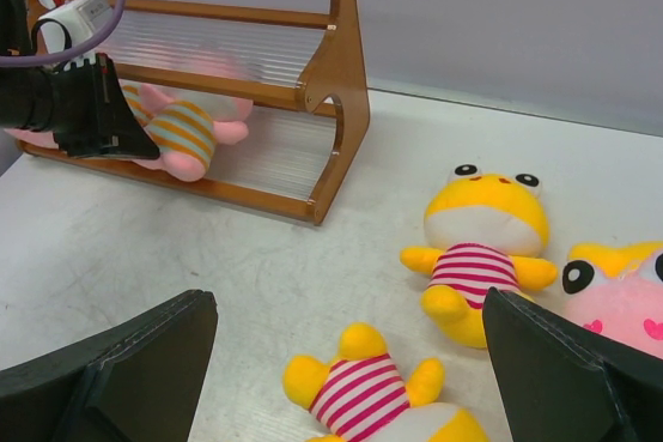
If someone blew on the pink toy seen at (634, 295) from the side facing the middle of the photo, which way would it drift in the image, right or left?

right

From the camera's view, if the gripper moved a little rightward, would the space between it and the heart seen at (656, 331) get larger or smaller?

smaller

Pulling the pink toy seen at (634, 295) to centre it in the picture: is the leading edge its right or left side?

left

